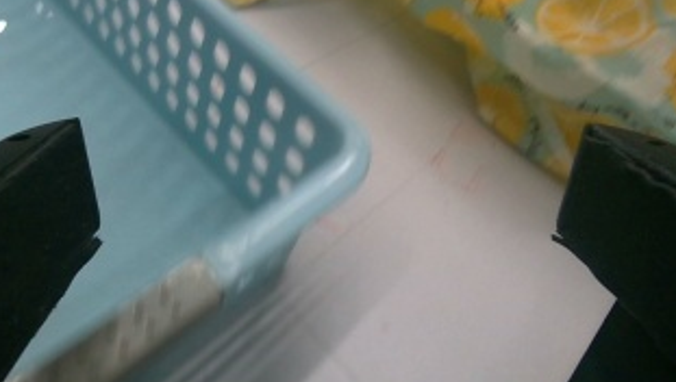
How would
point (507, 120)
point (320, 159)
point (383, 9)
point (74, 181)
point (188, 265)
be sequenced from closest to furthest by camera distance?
point (74, 181), point (188, 265), point (320, 159), point (507, 120), point (383, 9)

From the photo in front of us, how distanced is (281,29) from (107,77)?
112 millimetres

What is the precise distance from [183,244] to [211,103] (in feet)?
0.198

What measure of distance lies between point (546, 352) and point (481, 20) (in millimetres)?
169

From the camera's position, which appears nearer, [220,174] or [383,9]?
[220,174]

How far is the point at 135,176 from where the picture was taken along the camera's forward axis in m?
0.207

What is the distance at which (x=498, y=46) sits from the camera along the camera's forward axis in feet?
0.842

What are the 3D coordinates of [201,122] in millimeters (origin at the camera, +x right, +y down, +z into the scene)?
(-61, -30, 202)

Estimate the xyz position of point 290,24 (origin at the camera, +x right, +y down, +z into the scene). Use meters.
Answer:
(-0.031, -0.107, 0.300)

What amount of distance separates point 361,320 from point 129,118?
0.147 metres

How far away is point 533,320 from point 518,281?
0.062 feet

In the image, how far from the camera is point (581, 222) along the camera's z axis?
8.6 centimetres

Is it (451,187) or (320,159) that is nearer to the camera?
(320,159)

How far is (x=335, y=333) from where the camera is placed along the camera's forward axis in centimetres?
19.4

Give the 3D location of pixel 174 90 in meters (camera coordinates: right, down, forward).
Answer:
(-0.073, -0.045, 0.205)

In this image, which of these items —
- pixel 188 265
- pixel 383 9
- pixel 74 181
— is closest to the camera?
pixel 74 181

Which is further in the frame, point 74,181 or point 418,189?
point 418,189

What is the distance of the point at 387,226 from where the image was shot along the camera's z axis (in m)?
0.230

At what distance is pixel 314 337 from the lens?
190 mm

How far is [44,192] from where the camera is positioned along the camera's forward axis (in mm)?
69

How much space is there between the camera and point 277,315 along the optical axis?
0.628 feet

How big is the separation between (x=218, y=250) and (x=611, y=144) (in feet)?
0.271

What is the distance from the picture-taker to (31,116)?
0.693 feet
